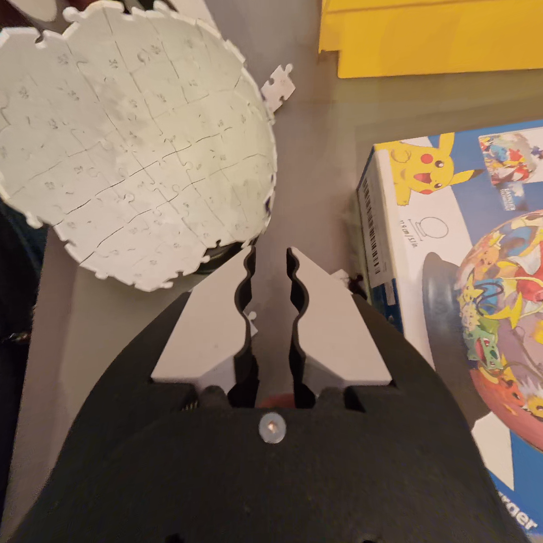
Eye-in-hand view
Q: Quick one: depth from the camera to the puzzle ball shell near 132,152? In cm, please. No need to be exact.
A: 15
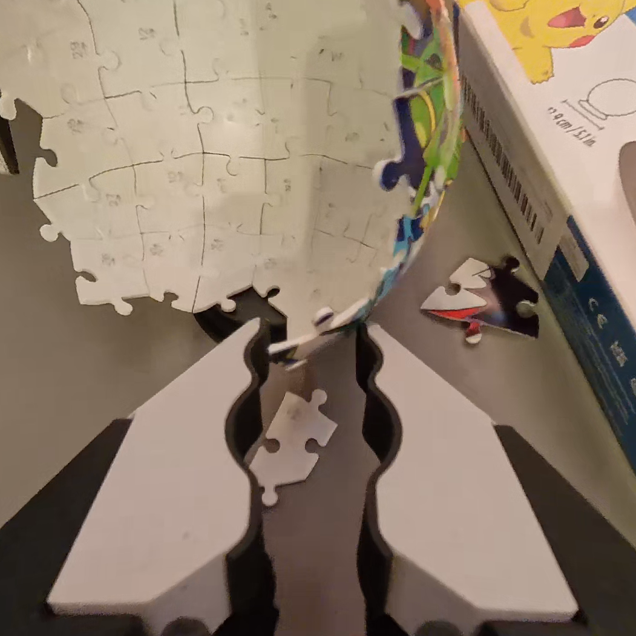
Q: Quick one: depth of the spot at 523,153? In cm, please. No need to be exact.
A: 15
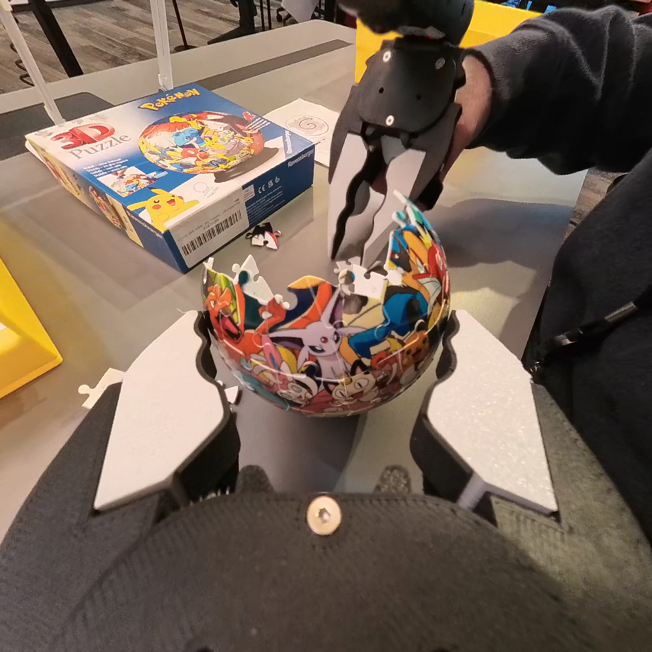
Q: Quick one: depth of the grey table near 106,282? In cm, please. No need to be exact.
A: 24
